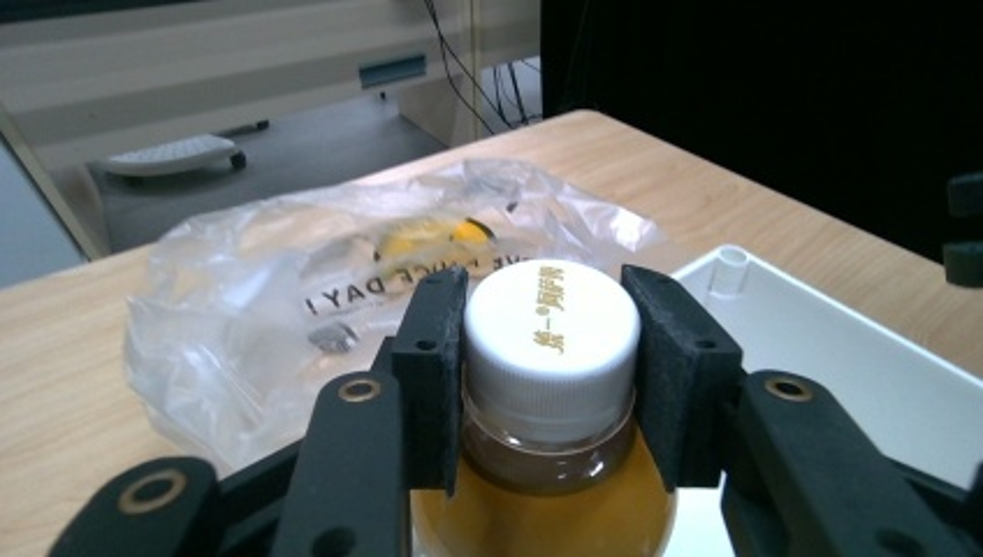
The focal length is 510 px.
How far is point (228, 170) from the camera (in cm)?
179.6
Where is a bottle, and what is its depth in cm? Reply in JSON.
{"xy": [562, 493], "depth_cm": 7.7}
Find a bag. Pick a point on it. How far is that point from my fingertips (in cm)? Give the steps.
Where the fingertips would meet: at (534, 312), depth ≈ 11.4 cm
Bag: at (267, 307), depth ≈ 27.2 cm
Ahead = object depth − fingertip depth = 27.2 − 11.4 = 15.8 cm
Right of the fingertips ≈ -13.1 cm
Down from the fingertips ≈ 0.8 cm
Distance = √(ahead² + right² + down²) = √(15.8² + (-13.1)² + 0.8²) = 20.5 cm
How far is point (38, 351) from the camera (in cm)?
35.2
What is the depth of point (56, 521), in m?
0.262
